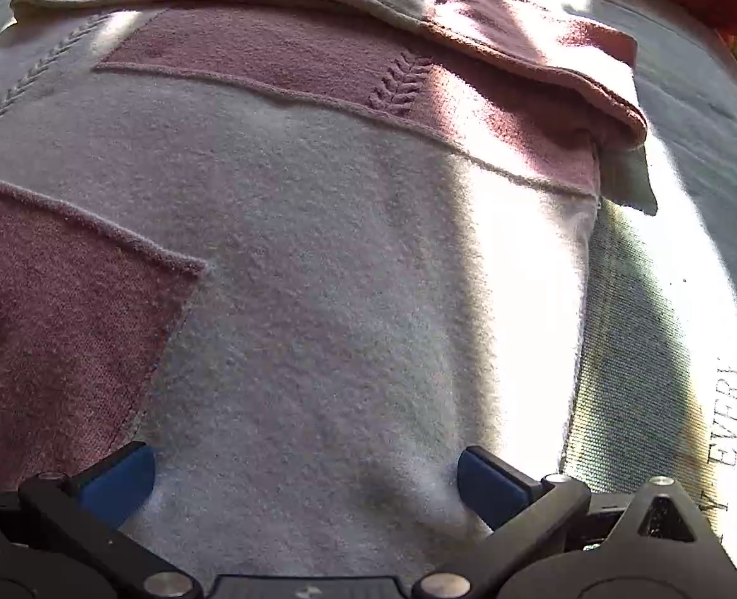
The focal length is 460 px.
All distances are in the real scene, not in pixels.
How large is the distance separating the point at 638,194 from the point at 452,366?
6.42 inches

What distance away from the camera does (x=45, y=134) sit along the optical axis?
192mm

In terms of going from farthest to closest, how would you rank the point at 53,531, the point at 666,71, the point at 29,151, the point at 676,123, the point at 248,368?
the point at 666,71 → the point at 676,123 → the point at 29,151 → the point at 248,368 → the point at 53,531

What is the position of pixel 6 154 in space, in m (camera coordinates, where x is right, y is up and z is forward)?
(-0.186, 0.082, 0.185)

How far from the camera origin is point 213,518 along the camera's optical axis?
12.7 cm

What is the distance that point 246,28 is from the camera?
24.2cm

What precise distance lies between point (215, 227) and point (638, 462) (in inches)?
7.47

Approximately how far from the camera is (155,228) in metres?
0.170

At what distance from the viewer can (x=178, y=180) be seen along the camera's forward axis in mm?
182

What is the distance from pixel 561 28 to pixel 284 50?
0.217 meters

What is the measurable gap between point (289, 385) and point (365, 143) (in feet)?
0.377

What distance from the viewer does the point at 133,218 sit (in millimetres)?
171

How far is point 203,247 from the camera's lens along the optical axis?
16.8cm

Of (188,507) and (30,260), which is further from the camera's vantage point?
(30,260)

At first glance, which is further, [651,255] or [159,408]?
[651,255]

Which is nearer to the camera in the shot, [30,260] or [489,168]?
[30,260]

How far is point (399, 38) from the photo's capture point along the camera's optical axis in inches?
9.84

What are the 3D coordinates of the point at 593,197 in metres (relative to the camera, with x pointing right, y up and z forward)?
(0.109, 0.050, 0.205)

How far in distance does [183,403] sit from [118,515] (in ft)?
0.173

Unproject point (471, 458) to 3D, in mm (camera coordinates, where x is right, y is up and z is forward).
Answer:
(31, -45, 129)

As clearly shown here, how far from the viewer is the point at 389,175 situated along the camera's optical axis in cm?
19.8

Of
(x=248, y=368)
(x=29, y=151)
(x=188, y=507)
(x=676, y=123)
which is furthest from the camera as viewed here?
(x=676, y=123)

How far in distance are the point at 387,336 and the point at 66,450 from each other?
0.392ft
